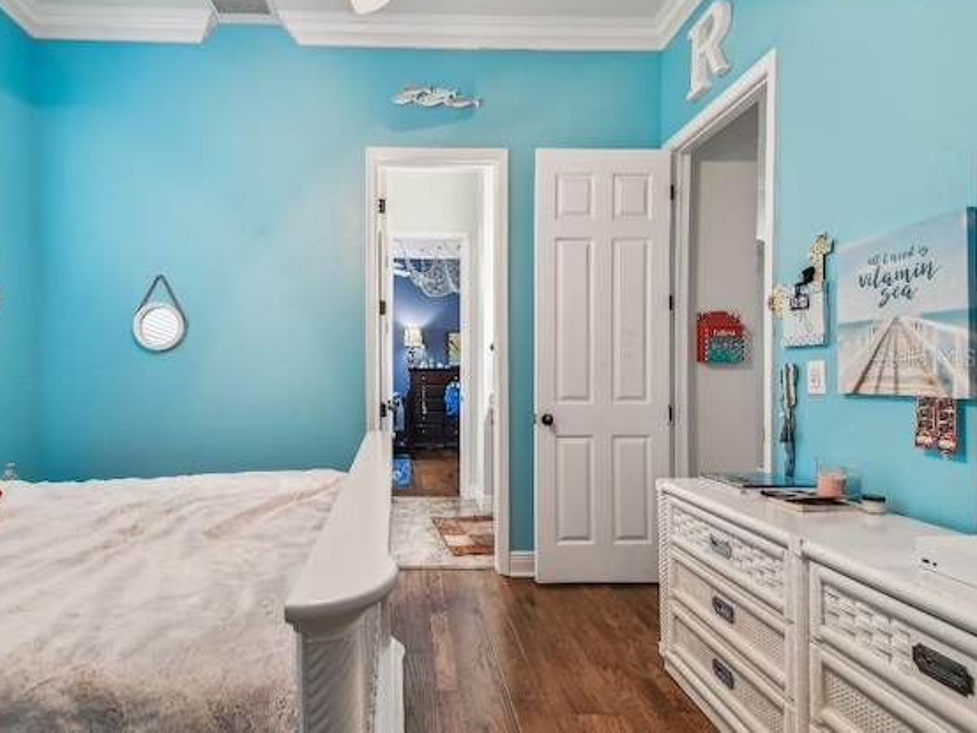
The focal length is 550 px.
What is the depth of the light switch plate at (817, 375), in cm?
178.9
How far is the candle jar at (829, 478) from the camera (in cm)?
164.0
